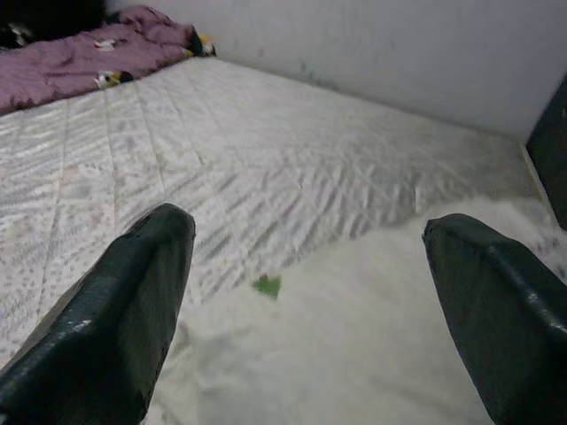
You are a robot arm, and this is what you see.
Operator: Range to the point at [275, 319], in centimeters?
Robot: 37.3 cm
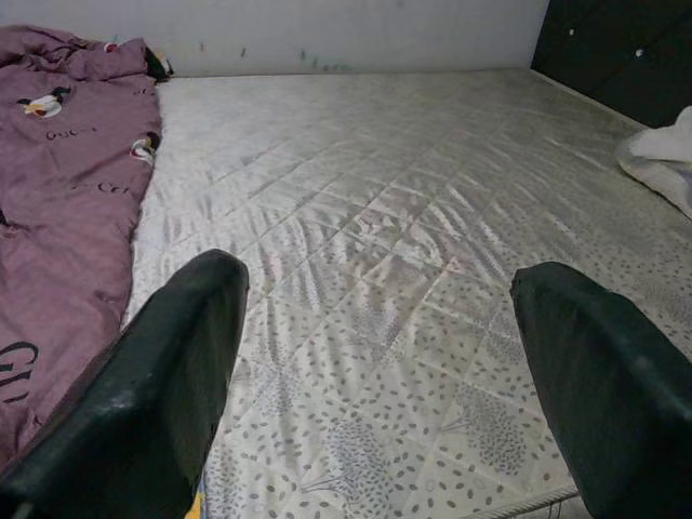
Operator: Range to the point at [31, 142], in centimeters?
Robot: 87.9 cm
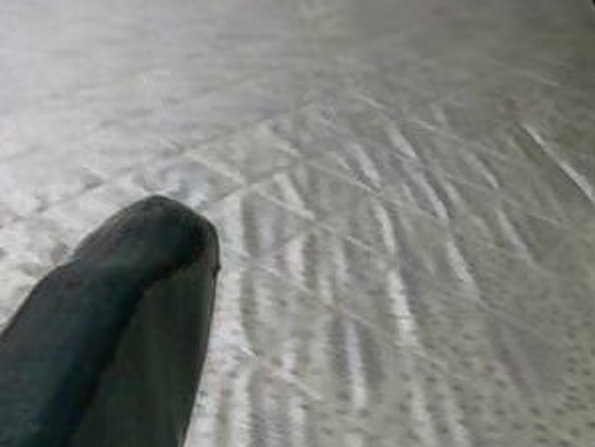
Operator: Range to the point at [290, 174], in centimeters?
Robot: 89.5 cm
